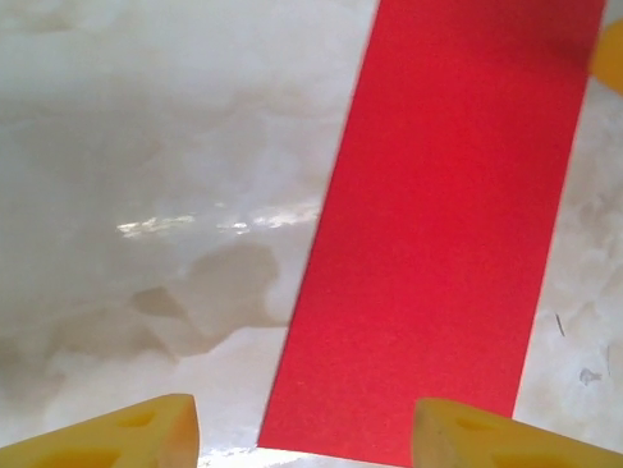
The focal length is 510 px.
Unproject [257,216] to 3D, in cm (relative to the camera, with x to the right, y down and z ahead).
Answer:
(-1.5, -0.5, 13.9)

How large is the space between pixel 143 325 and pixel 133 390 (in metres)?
0.017

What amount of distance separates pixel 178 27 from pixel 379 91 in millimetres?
62

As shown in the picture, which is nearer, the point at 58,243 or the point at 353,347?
the point at 58,243

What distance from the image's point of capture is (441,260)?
16.9cm

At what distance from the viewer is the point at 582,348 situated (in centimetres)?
20.5

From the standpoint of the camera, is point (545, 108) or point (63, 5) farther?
point (545, 108)

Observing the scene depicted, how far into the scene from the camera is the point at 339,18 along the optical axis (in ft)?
0.484

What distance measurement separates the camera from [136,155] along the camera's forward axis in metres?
0.124

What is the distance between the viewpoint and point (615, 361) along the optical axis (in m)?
0.215

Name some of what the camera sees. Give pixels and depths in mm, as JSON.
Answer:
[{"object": "paper", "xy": [439, 220], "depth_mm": 168}]

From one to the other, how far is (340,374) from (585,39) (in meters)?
0.161

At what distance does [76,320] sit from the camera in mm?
119

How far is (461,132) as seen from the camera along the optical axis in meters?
0.171

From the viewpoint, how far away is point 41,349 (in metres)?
0.116

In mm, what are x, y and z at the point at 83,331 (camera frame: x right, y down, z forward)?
(-55, 24, 120)

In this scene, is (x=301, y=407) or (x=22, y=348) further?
(x=301, y=407)
